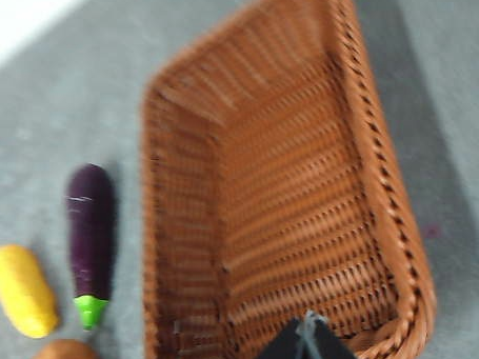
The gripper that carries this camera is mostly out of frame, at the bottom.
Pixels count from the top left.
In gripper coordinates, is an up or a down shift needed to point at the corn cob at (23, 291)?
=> down
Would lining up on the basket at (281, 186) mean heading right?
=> no
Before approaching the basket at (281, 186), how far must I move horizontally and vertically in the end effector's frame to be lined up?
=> 2.2 centimeters to the left, 2.1 centimeters down
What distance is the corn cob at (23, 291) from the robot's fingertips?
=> ~44.0 centimeters
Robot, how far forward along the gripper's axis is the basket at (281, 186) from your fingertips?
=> ~23.9 centimeters
